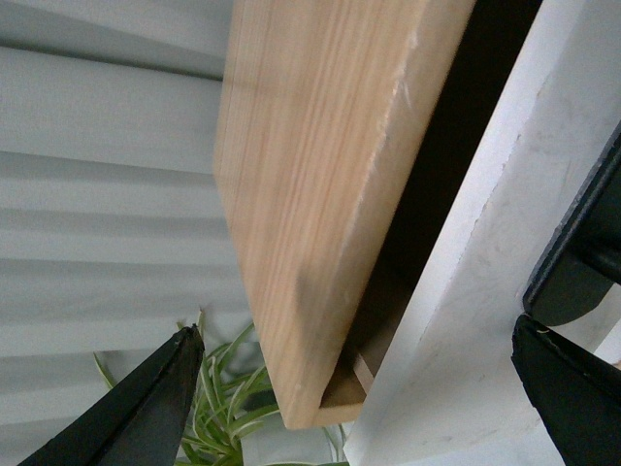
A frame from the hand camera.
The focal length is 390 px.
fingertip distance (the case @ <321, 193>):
42 mm
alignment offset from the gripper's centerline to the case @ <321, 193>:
left 5 mm, up 20 mm
